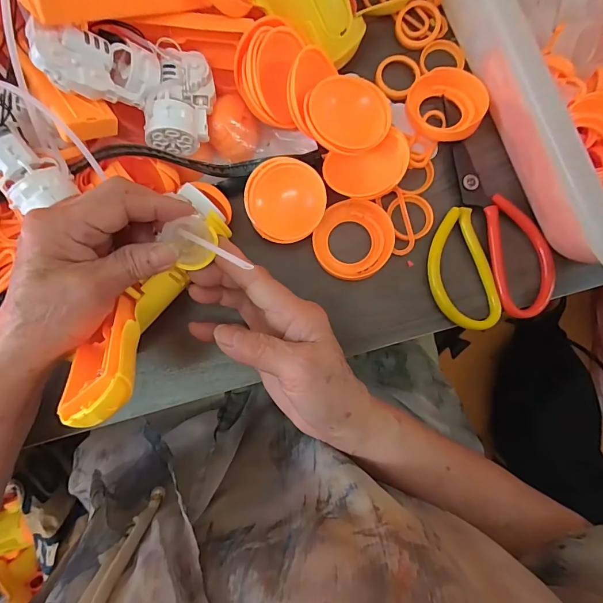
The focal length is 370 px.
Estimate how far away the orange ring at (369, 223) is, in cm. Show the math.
Edges: (312, 239), (395, 239)
Actual span ≈ 6.1 cm
Span in pixels = 395 - 312 = 83 px
Distance = focal length · actual span / span in pixels = 370 · 6.1 / 83 = 27.2 cm
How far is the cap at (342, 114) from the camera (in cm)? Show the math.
Edges: (304, 114), (391, 114)
Actual span ≈ 6.0 cm
Span in pixels = 391 - 304 = 87 px
Distance = focal length · actual span / span in pixels = 370 · 6.0 / 87 = 25.5 cm
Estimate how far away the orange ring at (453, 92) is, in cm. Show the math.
Edges: (405, 104), (489, 104)
Actual span ≈ 6.4 cm
Span in pixels = 489 - 405 = 84 px
Distance = focal length · actual span / span in pixels = 370 · 6.4 / 84 = 28.2 cm
